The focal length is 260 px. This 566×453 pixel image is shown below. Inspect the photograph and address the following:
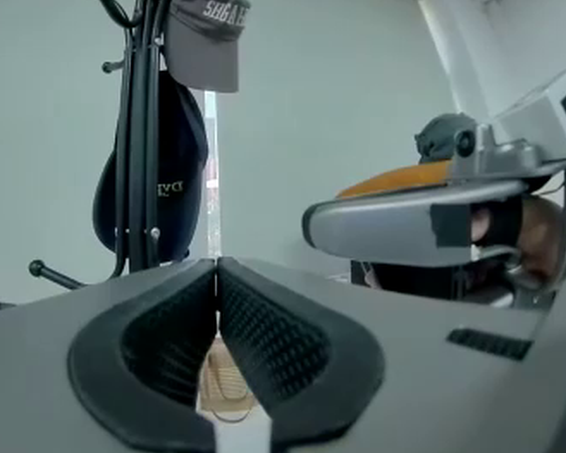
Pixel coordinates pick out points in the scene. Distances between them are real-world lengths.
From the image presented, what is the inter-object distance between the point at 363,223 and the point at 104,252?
888 millimetres

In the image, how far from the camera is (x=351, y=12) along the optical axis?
46.42 inches

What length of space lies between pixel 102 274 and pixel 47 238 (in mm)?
225

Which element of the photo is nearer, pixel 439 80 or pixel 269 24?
pixel 269 24

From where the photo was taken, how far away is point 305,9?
103.8cm

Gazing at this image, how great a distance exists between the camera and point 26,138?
583mm

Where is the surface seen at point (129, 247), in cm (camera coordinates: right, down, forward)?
(-16.9, 3.2, 26.9)

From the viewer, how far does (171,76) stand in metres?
0.279

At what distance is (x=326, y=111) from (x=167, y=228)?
1002mm

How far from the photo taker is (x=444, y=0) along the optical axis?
140.0 centimetres

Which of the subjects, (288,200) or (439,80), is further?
(439,80)

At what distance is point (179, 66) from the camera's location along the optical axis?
10.68 inches

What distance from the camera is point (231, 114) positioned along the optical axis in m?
0.907

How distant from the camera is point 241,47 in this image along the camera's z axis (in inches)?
35.54

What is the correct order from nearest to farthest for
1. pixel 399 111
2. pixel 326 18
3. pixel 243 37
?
pixel 243 37 < pixel 326 18 < pixel 399 111

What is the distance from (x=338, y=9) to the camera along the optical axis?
1.136 metres

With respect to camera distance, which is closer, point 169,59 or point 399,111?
point 169,59

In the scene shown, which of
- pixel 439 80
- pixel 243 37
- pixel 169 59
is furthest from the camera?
pixel 439 80

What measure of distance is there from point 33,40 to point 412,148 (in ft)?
6.186

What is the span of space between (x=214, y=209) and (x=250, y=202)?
0.455 ft

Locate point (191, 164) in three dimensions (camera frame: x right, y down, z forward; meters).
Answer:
(-0.122, -0.080, 0.328)

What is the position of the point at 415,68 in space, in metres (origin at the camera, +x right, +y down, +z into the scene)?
(0.898, -0.921, 1.418)

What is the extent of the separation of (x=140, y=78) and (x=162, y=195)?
0.173 meters
